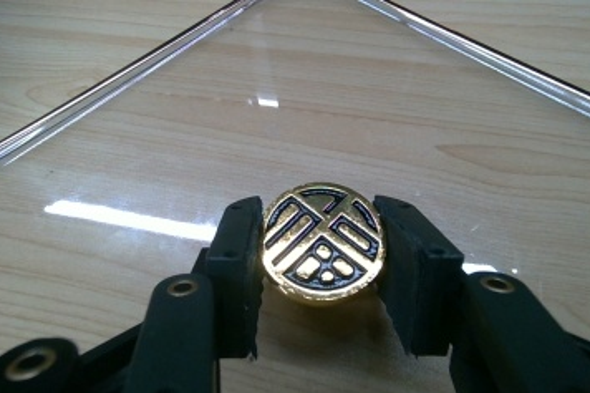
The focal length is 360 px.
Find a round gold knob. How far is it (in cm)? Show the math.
Position in the image: (324, 232)
Edge pixels: (262, 242), (383, 242)
Apparent span = 383 - 262 = 121 px
Actual span ~ 2.9 cm
Depth = focal length * actual span / apparent span = 360 * 2.9 / 121 = 8.6 cm
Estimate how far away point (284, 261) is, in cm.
8.4
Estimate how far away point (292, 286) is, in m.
0.081
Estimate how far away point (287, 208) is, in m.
0.092
